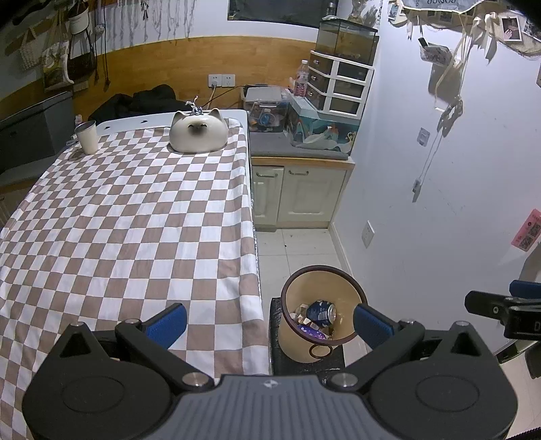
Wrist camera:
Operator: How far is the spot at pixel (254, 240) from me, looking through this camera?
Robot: 44.8 centimetres.
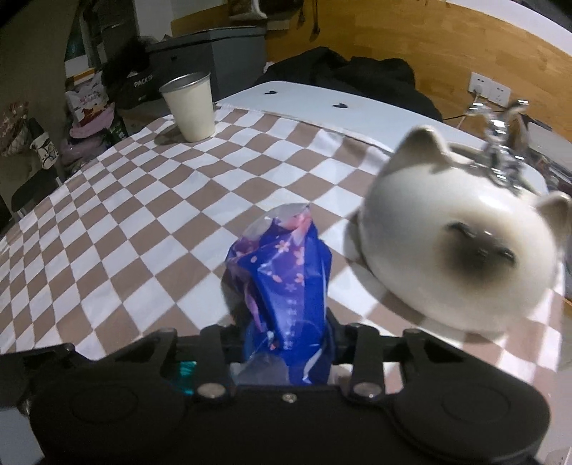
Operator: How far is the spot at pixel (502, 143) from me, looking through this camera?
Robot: 11.2 centimetres.
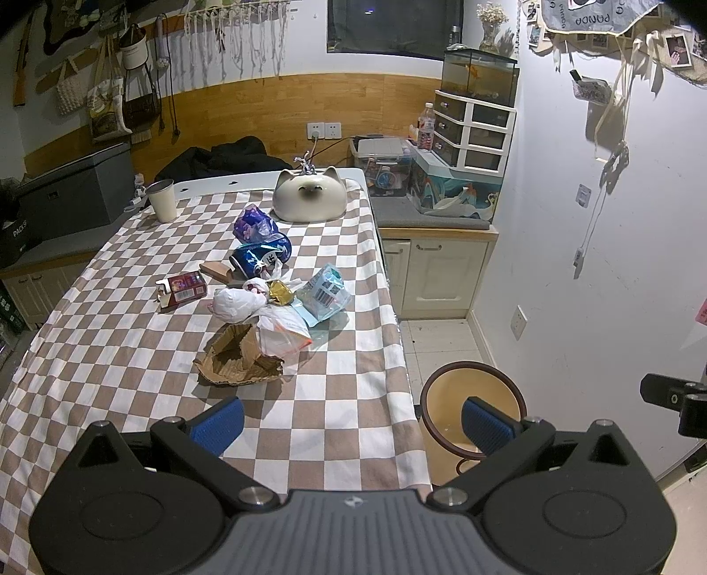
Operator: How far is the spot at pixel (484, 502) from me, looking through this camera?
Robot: 6.1 centimetres.
